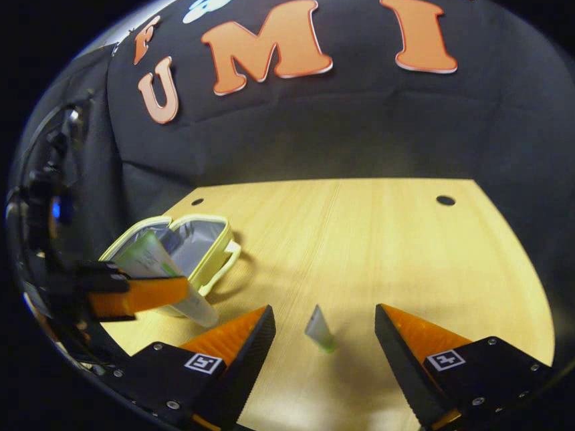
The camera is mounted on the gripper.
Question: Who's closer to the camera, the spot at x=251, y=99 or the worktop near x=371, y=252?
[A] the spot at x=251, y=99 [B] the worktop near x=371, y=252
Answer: B

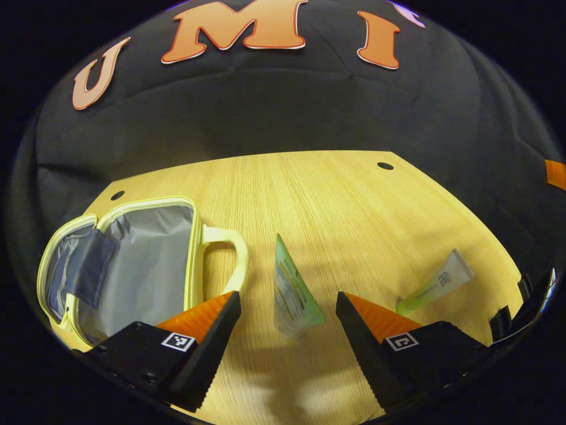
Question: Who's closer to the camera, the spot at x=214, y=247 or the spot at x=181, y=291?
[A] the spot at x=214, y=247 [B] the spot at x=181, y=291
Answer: B

